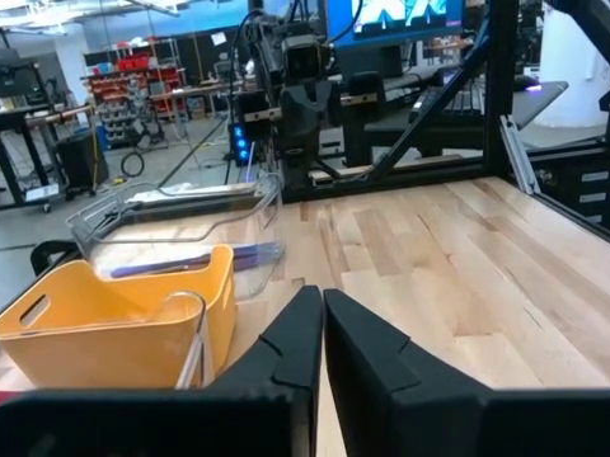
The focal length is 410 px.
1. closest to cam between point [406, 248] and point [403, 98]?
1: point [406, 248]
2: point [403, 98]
1
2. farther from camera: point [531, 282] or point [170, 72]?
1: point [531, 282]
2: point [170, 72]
2
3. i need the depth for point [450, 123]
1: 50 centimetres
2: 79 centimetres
2
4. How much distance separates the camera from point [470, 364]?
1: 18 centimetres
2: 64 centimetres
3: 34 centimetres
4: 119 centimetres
3
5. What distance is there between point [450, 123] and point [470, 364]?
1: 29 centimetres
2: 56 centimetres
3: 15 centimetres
2
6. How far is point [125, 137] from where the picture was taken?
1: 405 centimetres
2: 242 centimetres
1
